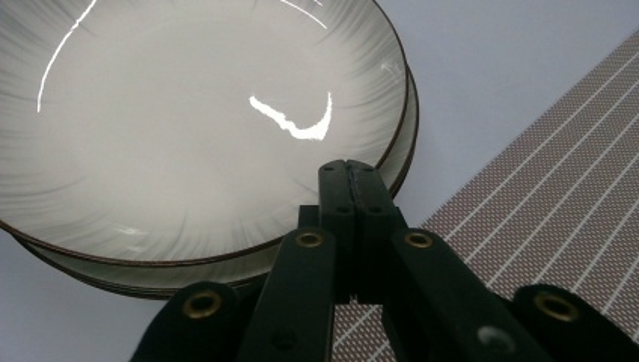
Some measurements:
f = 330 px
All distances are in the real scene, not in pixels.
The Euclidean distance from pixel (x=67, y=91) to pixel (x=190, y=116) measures 70 millimetres.
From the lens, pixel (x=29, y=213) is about 132 millimetres away.
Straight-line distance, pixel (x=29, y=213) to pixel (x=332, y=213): 132 millimetres.
